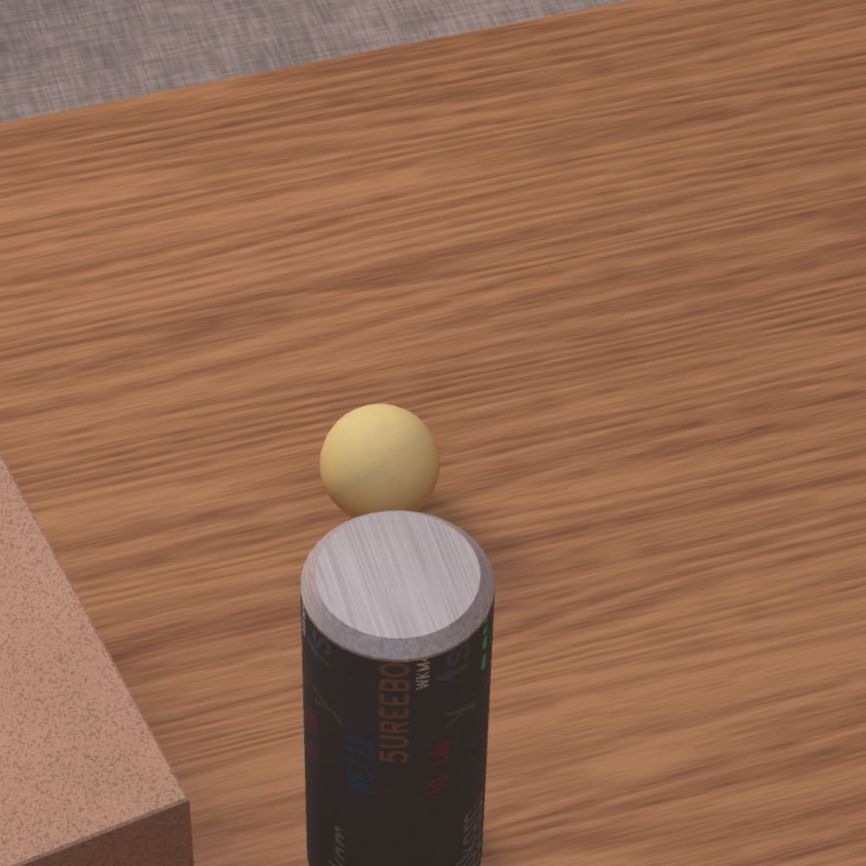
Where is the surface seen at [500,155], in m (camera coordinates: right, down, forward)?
(0.026, -0.104, 1.142)

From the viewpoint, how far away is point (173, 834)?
0.86 m

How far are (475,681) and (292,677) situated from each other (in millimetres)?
147

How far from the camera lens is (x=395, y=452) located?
3.244 ft

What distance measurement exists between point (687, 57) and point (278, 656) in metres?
0.33

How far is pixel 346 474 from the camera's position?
991 millimetres

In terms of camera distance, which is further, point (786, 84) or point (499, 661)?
point (786, 84)

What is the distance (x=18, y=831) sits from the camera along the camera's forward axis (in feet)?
2.78

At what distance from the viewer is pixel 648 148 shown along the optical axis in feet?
3.76

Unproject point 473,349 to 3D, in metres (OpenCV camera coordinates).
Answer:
(0.014, -0.029, 1.072)

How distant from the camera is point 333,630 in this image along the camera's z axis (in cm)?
81.6

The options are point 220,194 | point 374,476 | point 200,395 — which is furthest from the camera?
point 220,194

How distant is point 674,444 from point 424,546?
22.8cm

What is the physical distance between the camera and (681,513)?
1022mm

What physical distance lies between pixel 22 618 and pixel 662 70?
400 mm

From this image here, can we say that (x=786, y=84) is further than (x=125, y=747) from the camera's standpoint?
Yes

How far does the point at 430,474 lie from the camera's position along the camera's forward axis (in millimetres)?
998
